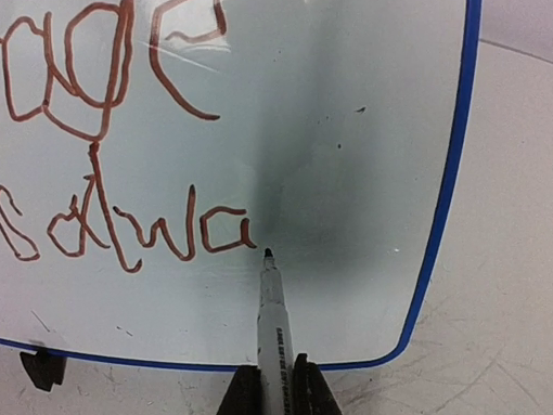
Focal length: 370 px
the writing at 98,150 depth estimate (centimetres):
13.3
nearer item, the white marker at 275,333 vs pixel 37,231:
white marker at 275,333
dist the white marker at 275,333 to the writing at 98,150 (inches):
3.7
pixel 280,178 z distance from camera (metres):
0.140
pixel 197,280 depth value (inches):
6.6
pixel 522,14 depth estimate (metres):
0.371
